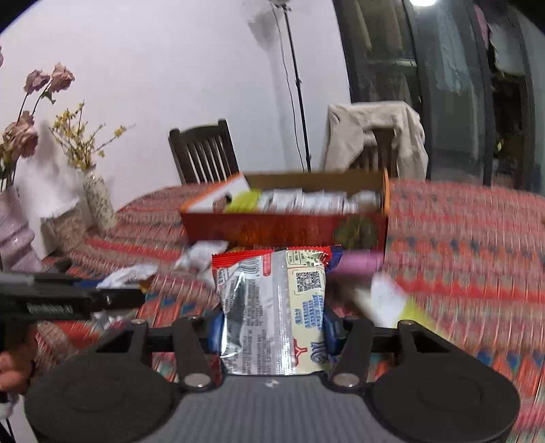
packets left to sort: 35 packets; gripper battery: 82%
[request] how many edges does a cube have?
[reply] 12 edges
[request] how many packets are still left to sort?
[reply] there are 35 packets left to sort.
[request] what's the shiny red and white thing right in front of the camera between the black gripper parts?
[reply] it's a shiny plastic packet.
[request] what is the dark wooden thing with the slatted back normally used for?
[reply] it's a chair, so it's normally used for sitting on.
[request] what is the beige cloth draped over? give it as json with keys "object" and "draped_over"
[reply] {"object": "beige cloth", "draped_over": "chair"}
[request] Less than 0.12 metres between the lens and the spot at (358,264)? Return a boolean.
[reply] False
